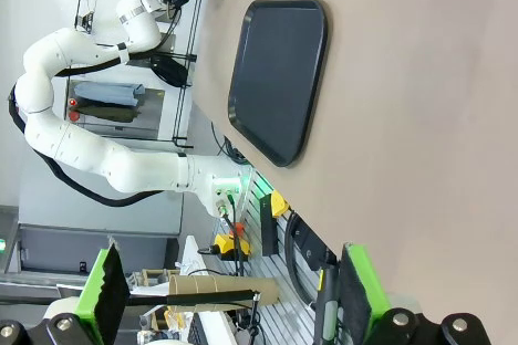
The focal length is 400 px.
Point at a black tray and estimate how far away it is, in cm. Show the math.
Location: (283, 31)
Edges: (261, 151), (291, 0)
Size in pixels = sqrt((291 - 261)**2 + (151 - 0)**2) = 154 px
Real size ~ 26.4 cm
Distance = focal length * real size / size in pixels = 400 * 26.4 / 154 = 68.6 cm
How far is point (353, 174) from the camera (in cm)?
46.5
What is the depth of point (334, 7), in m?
0.525
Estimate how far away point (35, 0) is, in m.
3.800
